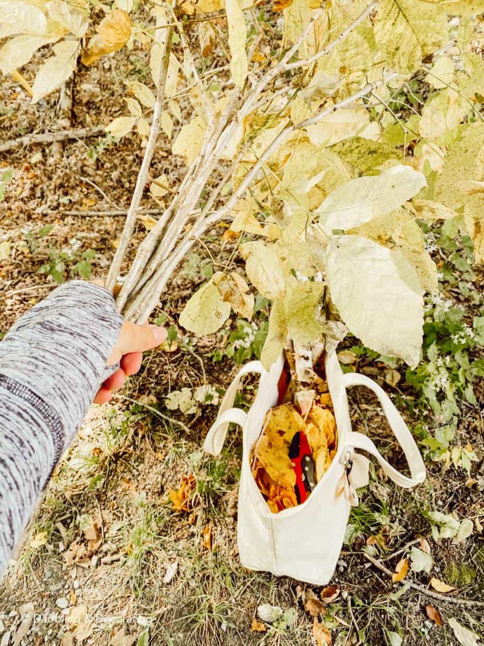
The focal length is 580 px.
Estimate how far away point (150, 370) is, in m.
1.574
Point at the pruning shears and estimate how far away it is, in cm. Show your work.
Pixel: (303, 466)
Opposite edges: (298, 431), (304, 501)
Span in the image = sqrt((304 - 298)^2 + (501 - 431)^2) = 70 px
True span: about 13.9 cm
Depth = focal length * true span / span in the image = 580 * 13.9 / 70 = 115.2 cm
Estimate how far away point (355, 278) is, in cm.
53.6
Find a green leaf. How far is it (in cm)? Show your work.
Pixel: (376, 296)
Opposite edges: (339, 236), (417, 363)
Span in the image = sqrt((417 - 339)^2 + (363 - 236)^2) = 149 px
True span: about 13.5 cm
Depth = focal length * true span / span in the image = 580 * 13.5 / 149 = 52.6 cm
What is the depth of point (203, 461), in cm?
142.8
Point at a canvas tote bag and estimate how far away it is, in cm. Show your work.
Pixel: (331, 497)
Opposite edges: (278, 574), (335, 353)
Span in the image = sqrt((335 - 278)^2 + (574 - 353)^2) = 228 px
True span: about 44.8 cm
Depth = focal length * true span / span in the image = 580 * 44.8 / 228 = 114.0 cm
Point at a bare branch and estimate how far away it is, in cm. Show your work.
Pixel: (142, 170)
Opposite edges: (111, 290), (172, 27)
Span in the image = sqrt((172 - 111)^2 + (290 - 27)^2) = 270 px
True span: about 37.2 cm
Depth = focal length * true span / span in the image = 580 * 37.2 / 270 = 79.9 cm
